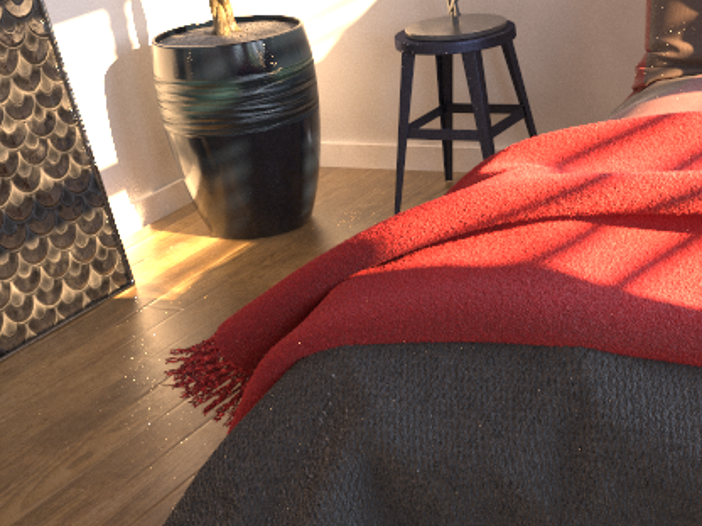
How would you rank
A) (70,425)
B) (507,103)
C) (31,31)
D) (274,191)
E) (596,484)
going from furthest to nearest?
(507,103) → (274,191) → (31,31) → (70,425) → (596,484)

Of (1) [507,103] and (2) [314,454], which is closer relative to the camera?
(2) [314,454]

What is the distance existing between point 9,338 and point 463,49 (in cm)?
139

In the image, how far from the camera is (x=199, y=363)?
2692mm

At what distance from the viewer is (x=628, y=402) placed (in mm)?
1980

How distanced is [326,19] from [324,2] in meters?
0.05

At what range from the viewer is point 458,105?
442cm

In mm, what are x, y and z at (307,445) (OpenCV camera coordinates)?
(-64, 271, 2219)

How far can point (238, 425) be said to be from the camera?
91.7 inches

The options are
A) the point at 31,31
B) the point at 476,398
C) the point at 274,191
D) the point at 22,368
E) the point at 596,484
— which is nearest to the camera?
the point at 596,484

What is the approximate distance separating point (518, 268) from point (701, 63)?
1.31 metres

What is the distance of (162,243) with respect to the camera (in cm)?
434

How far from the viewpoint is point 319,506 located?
2.15 meters

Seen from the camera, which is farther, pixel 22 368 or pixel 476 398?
pixel 22 368

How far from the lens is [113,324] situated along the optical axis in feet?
12.3

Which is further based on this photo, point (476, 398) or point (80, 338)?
point (80, 338)

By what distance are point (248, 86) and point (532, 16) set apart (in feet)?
2.87

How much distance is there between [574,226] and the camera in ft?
7.36

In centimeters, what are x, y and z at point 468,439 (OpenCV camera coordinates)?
(16, 24, 208)

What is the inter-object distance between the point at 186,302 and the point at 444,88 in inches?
42.7

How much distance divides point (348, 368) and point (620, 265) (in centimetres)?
43

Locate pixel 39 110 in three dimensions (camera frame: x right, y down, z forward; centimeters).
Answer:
(-75, -36, 381)

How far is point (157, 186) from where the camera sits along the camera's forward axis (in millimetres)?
4577
